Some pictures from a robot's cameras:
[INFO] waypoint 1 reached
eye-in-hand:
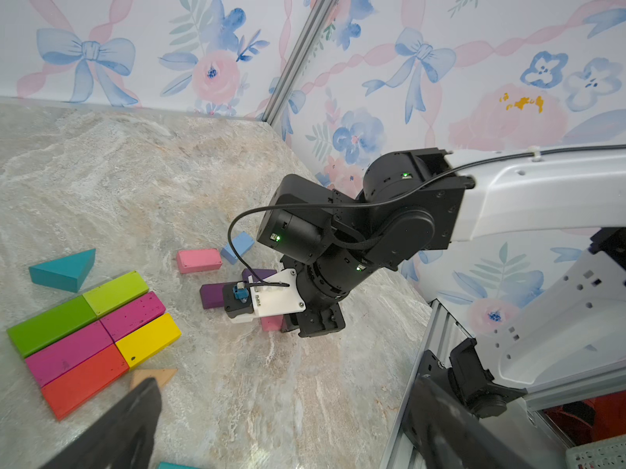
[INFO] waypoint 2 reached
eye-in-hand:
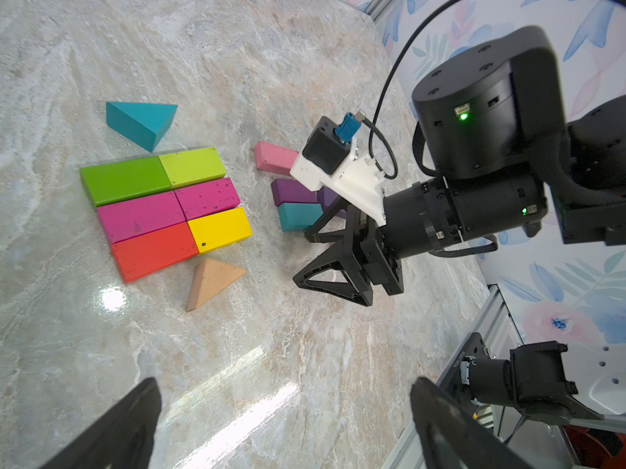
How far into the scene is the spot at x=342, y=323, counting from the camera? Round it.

Maybe 33 cm.

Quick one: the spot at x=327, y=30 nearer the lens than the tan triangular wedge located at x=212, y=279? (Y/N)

N.

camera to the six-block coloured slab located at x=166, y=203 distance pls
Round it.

Approximately 22 cm.

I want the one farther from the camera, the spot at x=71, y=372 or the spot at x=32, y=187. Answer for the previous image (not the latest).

The more distant is the spot at x=32, y=187.

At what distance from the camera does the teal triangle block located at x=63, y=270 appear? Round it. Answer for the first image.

25 cm, roughly.

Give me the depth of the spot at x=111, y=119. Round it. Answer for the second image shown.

Close to 21 cm.

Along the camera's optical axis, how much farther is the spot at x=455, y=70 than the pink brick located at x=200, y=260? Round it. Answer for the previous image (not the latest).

Estimated 25 cm.

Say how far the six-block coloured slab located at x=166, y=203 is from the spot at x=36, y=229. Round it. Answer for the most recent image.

About 9 cm, straight-line.

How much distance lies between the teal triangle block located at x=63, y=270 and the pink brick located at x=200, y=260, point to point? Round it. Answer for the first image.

The distance is about 15 cm.

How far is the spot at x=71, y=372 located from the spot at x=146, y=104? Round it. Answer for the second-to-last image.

About 53 cm, straight-line.

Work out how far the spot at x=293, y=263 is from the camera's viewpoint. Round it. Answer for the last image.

Maybe 31 cm.

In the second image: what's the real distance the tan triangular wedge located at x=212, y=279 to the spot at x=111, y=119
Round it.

Roughly 16 cm in a straight line.

